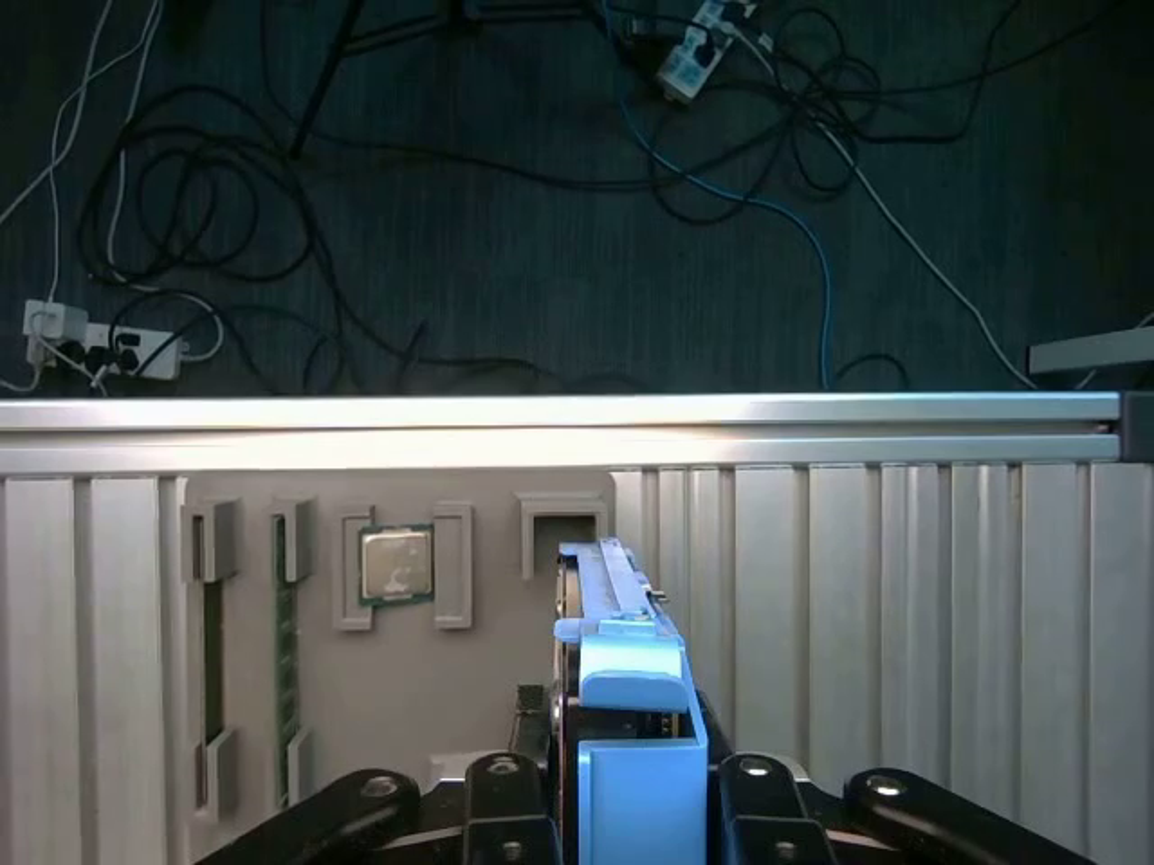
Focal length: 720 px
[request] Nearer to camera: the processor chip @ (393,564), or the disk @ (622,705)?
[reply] The disk.
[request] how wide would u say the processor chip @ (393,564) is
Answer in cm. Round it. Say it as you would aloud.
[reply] Three centimetres.
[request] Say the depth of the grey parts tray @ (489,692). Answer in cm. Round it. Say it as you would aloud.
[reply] Thirty-five centimetres.
